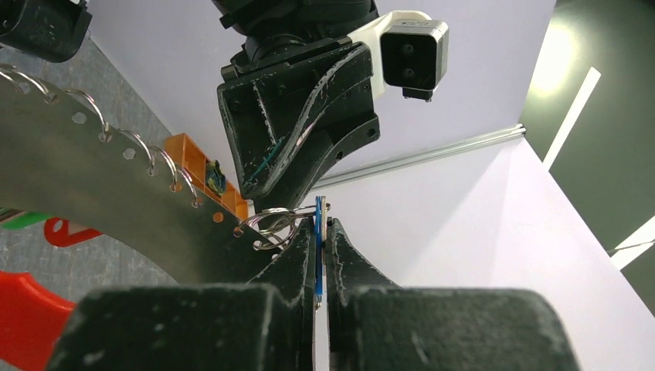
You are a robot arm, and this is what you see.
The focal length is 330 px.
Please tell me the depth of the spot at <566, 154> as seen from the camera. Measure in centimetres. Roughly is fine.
260 cm
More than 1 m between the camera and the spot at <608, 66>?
yes
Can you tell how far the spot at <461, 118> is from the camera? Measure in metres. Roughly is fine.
0.98 m
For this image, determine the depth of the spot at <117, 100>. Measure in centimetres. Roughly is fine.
61 cm
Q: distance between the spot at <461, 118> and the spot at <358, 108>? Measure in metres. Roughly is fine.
0.84 m
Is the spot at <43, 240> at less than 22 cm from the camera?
no
